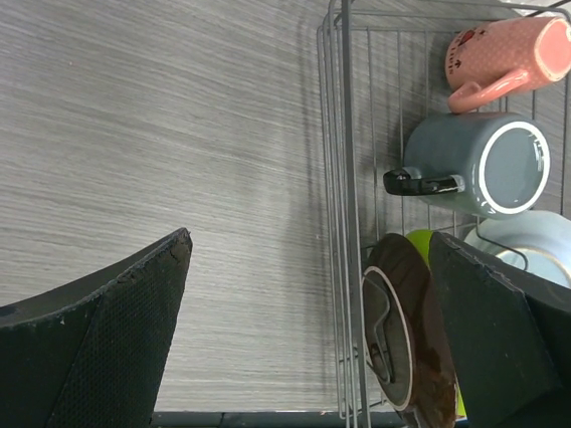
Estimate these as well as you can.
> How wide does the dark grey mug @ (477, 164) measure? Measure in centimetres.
The dark grey mug @ (477, 164) measures 7.8 centimetres across.
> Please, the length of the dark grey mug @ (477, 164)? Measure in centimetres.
Along its longest axis, the dark grey mug @ (477, 164) measures 11.6 centimetres.
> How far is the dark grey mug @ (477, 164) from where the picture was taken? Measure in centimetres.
In camera coordinates, the dark grey mug @ (477, 164) has a depth of 28.6 centimetres.
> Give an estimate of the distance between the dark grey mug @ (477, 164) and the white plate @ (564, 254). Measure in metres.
A straight line from the dark grey mug @ (477, 164) to the white plate @ (564, 254) would be 0.146 metres long.
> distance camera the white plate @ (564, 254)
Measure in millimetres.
Along the camera's viewing axis, the white plate @ (564, 254) is 352 millimetres out.
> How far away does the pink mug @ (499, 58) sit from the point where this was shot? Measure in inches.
The distance from the camera to the pink mug @ (499, 58) is 12.3 inches.
